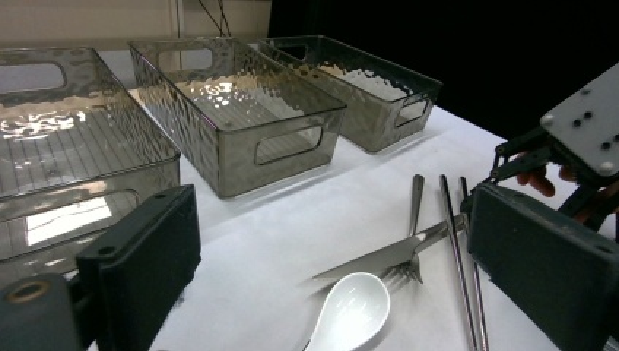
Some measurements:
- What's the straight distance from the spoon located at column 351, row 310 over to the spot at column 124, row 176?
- About 185 mm.
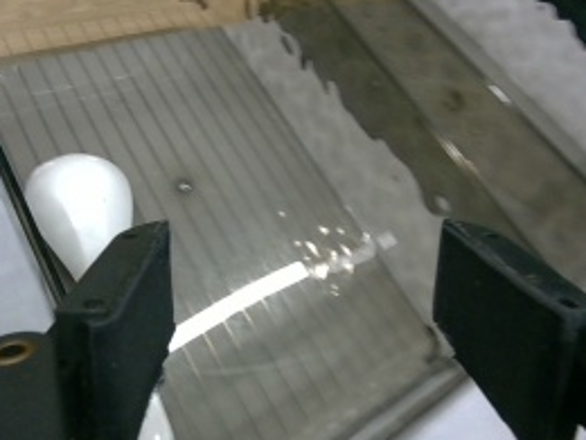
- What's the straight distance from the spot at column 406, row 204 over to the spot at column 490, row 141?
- About 55 mm.
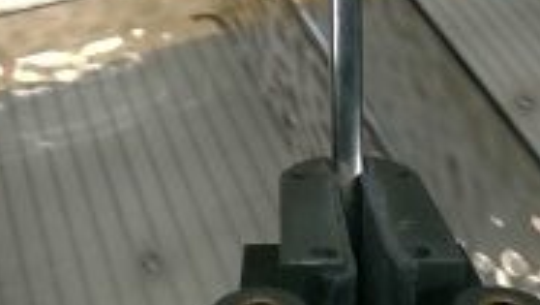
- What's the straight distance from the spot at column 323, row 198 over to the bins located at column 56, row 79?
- About 237 mm.
